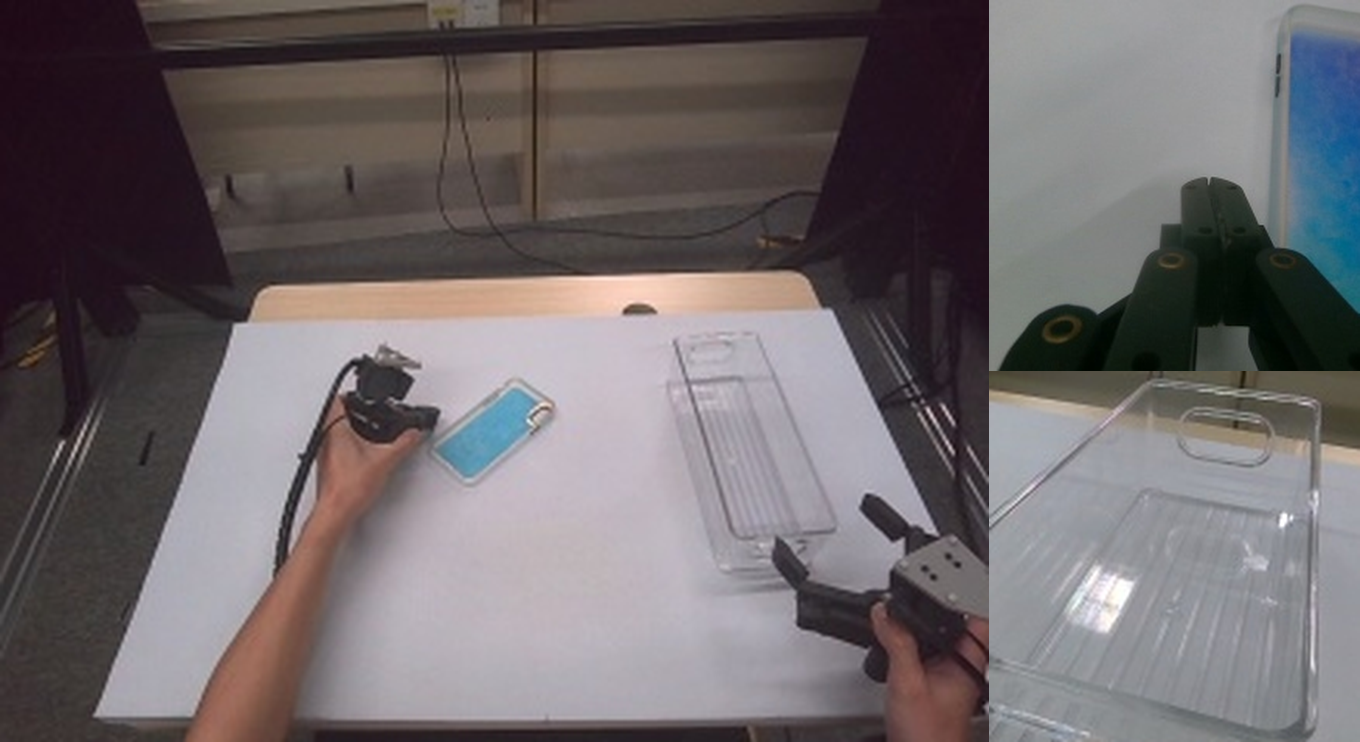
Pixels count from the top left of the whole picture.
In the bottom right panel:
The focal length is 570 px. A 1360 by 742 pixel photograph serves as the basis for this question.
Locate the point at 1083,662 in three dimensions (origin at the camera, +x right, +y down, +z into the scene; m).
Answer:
(-0.038, 0.043, 0.231)

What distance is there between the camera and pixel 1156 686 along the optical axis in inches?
8.98

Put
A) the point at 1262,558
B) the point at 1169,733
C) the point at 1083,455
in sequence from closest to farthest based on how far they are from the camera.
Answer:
the point at 1169,733 < the point at 1083,455 < the point at 1262,558

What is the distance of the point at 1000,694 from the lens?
12.9cm

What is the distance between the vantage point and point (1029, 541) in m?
0.204

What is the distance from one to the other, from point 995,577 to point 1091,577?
0.322 ft

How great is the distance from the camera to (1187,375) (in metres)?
1.543

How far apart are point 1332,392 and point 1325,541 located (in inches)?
50.75

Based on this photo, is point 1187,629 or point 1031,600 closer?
point 1031,600

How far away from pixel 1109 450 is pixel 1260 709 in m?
0.137

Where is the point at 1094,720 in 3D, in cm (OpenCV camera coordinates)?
(-1.8, 3.6, 12.5)

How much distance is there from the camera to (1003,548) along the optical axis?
0.184 m

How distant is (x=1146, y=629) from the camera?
10.01 inches

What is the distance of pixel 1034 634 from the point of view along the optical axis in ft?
0.754

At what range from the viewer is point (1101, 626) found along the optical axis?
0.826 ft

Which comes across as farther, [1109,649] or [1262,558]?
[1262,558]

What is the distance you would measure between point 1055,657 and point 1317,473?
0.128m
